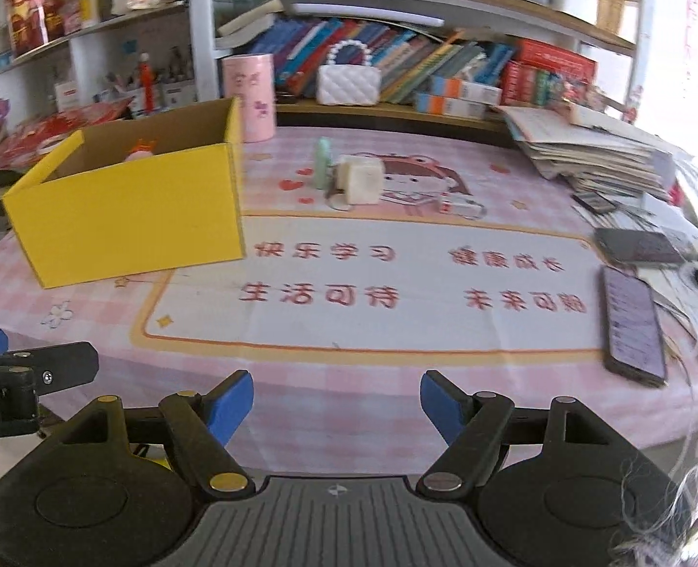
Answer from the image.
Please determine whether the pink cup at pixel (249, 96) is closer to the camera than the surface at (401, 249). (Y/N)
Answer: N.
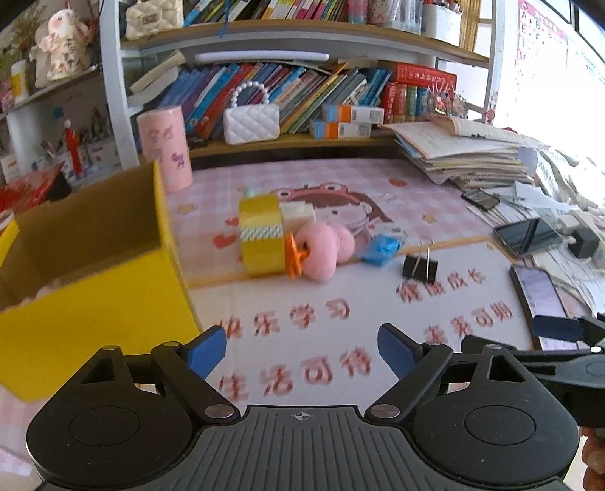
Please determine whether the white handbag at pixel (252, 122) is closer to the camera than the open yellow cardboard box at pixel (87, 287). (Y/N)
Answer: N.
